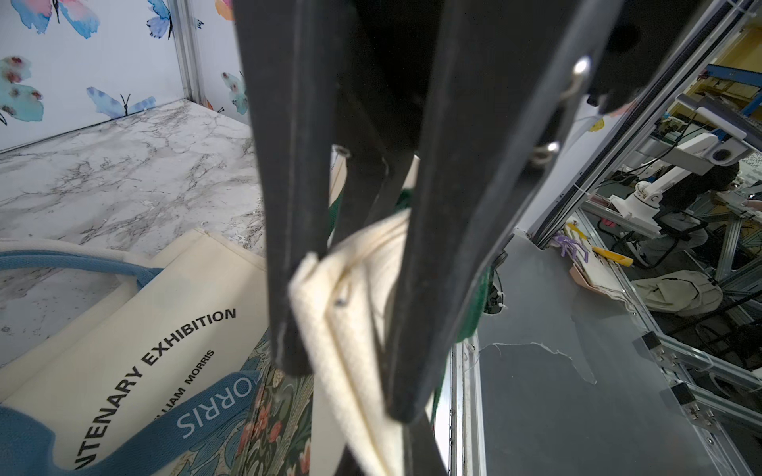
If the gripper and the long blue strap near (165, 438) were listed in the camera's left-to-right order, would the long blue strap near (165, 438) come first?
yes
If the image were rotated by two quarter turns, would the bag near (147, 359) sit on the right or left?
right
